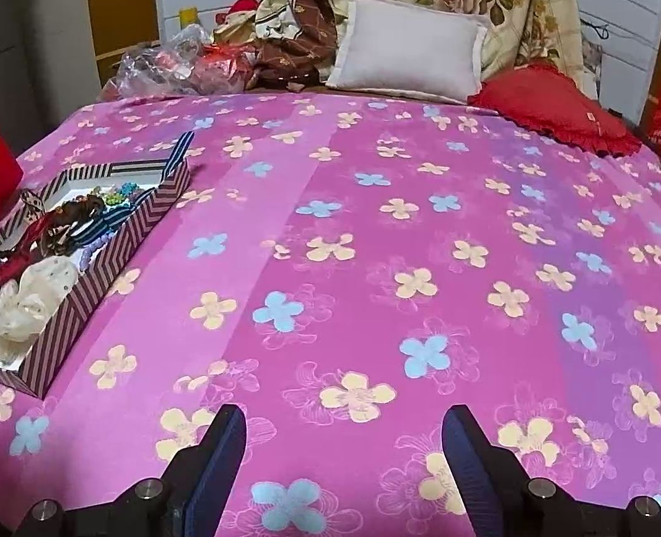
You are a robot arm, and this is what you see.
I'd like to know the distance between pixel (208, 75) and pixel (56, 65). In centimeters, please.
about 105.9 centimetres
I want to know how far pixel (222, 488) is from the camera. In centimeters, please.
about 8.3 centimetres
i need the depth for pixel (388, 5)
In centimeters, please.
about 95.0 centimetres
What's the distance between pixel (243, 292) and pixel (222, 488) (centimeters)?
about 23.4 centimetres
